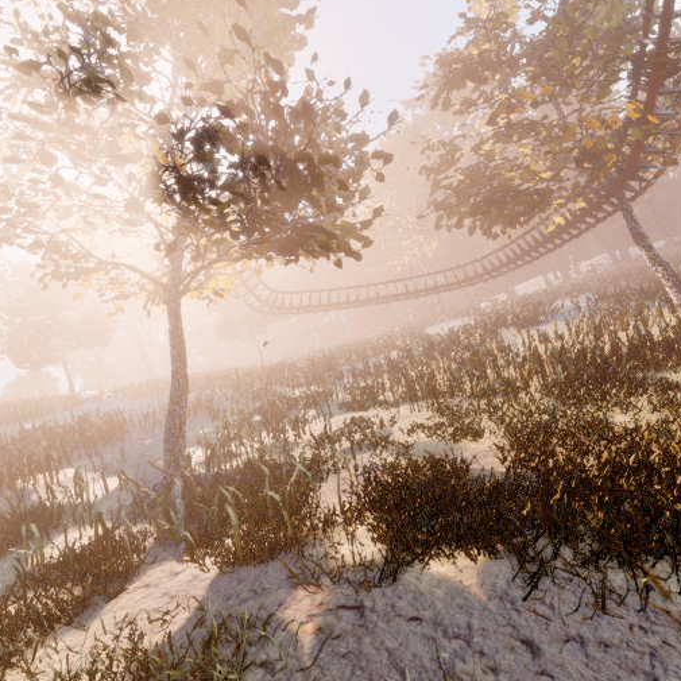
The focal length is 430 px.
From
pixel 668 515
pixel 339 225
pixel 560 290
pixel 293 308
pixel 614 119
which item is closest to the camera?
pixel 668 515

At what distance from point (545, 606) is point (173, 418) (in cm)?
941

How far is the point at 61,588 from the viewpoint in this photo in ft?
24.8

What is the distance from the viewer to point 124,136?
8299 mm

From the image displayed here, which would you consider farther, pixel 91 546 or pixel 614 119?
pixel 614 119

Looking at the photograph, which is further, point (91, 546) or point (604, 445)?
point (91, 546)

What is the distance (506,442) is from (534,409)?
2.23 meters

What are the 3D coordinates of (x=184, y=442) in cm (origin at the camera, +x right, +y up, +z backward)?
(-427, -274, -1171)

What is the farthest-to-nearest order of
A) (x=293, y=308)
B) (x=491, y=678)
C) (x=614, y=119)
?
(x=293, y=308), (x=614, y=119), (x=491, y=678)

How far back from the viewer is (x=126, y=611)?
677cm

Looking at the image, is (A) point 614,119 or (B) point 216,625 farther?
(A) point 614,119

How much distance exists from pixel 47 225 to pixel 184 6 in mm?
47257

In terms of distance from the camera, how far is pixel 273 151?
882cm

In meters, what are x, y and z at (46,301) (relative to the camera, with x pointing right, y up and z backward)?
(-25.13, 3.42, -35.47)

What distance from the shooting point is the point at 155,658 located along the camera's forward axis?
5.20 m

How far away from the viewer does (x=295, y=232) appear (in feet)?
39.8

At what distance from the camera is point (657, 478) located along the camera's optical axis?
6695mm

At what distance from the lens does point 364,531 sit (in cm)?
768

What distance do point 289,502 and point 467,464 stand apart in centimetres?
370

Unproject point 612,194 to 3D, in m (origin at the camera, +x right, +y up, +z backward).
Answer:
(13.80, 7.50, -22.22)

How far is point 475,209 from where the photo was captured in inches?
856

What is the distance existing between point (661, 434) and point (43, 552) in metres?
12.8

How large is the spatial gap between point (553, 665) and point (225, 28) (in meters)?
14.6
